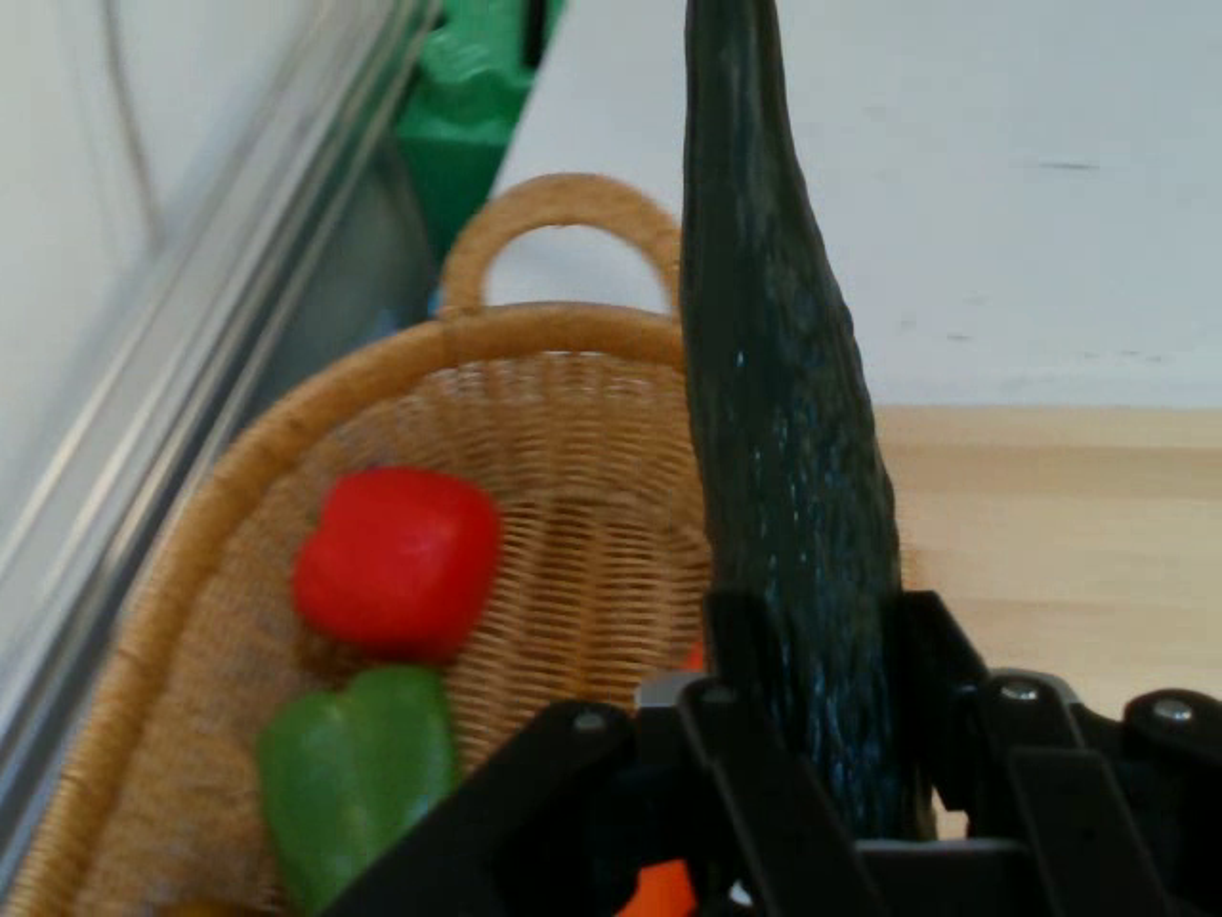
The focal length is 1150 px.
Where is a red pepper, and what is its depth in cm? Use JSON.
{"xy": [396, 568], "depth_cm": 39.5}
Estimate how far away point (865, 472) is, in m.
0.176
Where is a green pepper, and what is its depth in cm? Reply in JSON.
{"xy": [354, 763], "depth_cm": 36.2}
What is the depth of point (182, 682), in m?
0.412
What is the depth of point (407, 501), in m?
0.407
